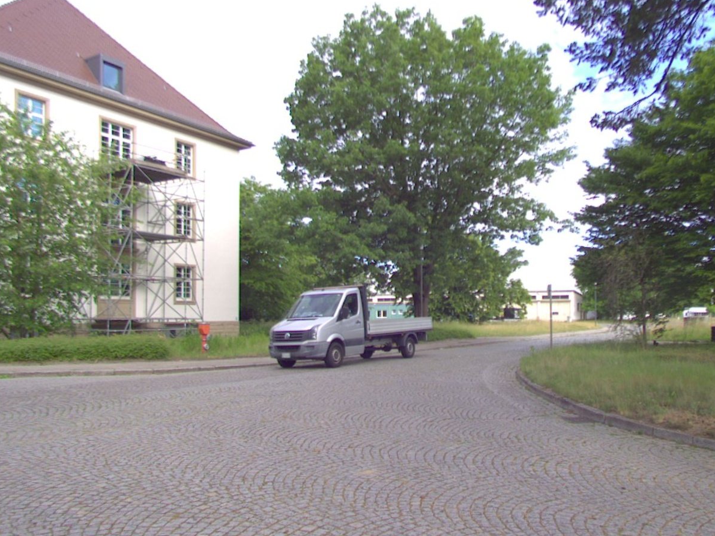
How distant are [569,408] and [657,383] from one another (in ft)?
6.01

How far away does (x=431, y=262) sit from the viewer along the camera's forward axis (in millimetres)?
34493

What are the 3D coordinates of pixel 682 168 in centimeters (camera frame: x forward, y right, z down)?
(1872, 1048, -311)

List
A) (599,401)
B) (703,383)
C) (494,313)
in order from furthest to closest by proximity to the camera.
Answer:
(494,313) > (703,383) > (599,401)

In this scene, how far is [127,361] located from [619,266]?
16253 mm

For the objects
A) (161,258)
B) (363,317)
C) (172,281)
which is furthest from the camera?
(161,258)

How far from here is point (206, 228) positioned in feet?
120

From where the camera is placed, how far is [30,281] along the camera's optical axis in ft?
74.0

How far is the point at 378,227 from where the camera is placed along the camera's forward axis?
2934 cm

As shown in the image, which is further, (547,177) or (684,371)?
(547,177)

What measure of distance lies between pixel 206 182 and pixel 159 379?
22396 mm

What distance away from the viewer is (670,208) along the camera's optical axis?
1948 cm

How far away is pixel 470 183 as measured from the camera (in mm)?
32550

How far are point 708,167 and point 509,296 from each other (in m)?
42.1

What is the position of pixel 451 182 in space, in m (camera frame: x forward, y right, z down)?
(30.76, 4.88, -4.26)

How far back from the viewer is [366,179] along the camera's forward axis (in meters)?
34.7

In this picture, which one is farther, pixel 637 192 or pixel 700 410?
pixel 637 192

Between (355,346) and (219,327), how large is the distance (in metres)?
21.0

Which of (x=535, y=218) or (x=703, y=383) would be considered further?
(x=535, y=218)

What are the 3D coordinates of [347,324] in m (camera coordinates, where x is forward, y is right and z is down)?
(17.36, -0.24, 1.60)

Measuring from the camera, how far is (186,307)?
35.0 meters

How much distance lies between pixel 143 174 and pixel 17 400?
67.1 feet

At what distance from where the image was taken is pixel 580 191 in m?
25.3
